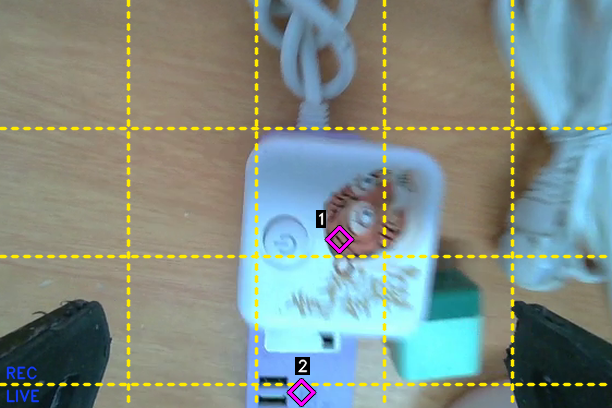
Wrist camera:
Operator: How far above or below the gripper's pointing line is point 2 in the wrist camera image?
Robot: That's 3.9 inches down, gripper frame.
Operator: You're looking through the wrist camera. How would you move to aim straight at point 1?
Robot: 0.4 inches right and 0.1 inches up.
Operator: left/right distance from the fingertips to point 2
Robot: Just about 0.1 inches left.
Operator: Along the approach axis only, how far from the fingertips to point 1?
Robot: That'd be 1.2 inches.
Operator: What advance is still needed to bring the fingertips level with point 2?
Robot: Estimated 2.3 inches.
